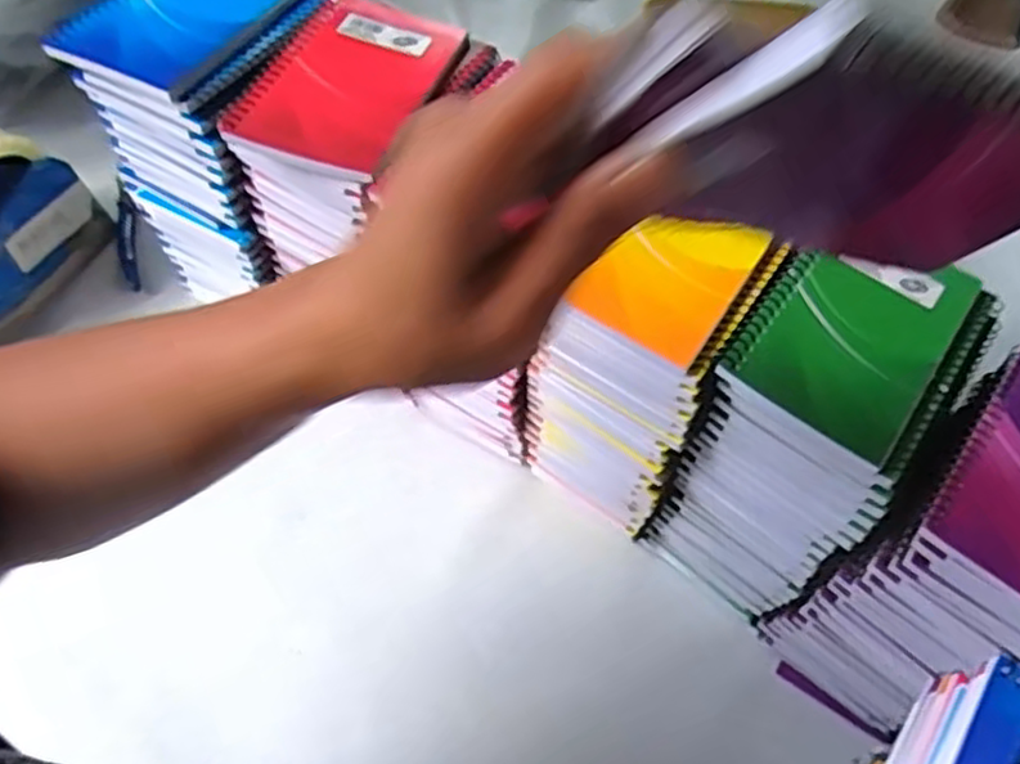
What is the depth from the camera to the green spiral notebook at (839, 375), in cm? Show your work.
Edges: (952, 268), (838, 446)
True size across the line of sight ≈ 9.9 cm
Size in the image = √((952 − 838)² + (446 − 268)²) = 211 px
Focal length ≈ 840 px
Distance = focal length × true size / size in the image = 840 × 9.9 / 211 = 39.4 cm
